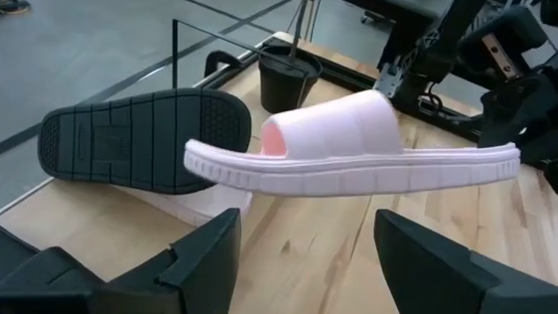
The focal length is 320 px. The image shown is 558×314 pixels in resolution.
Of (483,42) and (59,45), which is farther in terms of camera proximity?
(59,45)

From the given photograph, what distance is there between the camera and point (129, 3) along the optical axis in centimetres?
267.0

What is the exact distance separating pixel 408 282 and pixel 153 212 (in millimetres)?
326

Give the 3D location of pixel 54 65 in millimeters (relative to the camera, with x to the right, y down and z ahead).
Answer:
(-1346, -549, 1924)

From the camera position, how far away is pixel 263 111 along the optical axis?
0.620 meters

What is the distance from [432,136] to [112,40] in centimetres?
226.4

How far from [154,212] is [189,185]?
7.7 cm

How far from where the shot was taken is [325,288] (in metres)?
0.367

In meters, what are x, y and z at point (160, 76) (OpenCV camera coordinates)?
(-0.757, -0.515, 2.062)

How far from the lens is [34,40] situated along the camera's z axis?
6.750 ft

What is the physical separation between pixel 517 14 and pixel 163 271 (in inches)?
12.97

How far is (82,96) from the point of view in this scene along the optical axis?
1.780 meters

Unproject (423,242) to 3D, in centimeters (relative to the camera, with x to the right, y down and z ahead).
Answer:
(3.5, 2.1, 7.8)

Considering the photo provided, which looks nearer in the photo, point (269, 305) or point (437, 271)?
point (437, 271)

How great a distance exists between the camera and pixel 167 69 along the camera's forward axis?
2.123 meters

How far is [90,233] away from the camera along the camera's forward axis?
0.320 m

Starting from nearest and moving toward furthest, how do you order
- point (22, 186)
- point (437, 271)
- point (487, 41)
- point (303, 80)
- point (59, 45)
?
point (437, 271) → point (487, 41) → point (303, 80) → point (22, 186) → point (59, 45)

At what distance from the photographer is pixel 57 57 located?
1.983 metres

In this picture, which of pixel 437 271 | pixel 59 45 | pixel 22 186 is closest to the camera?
pixel 437 271

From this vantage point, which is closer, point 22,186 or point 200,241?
point 200,241

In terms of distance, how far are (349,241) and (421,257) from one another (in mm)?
356

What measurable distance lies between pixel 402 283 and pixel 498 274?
0.093 feet

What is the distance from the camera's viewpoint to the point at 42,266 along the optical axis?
8.90 inches
